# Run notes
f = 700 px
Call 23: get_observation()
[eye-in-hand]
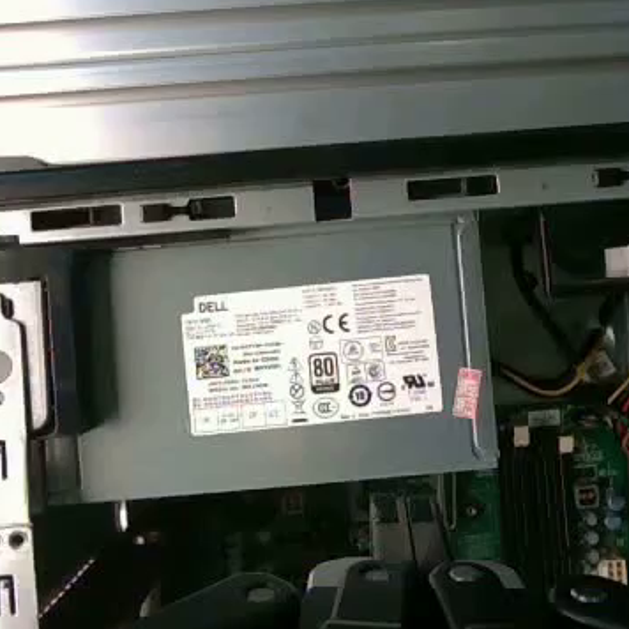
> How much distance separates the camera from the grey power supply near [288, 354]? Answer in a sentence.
I'd estimate 21.4 cm.
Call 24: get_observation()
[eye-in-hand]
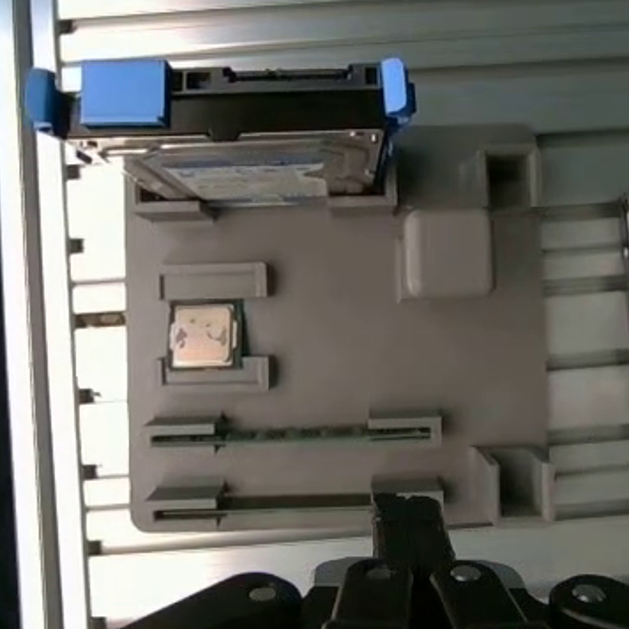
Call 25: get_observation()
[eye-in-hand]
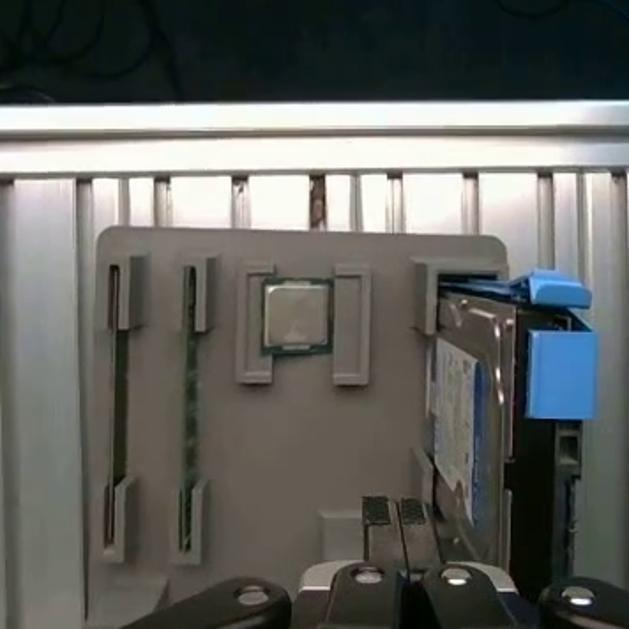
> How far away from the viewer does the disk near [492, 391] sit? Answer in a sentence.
I'd estimate 22.6 cm.
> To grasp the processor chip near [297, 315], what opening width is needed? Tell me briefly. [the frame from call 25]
3.1 cm, roughly.
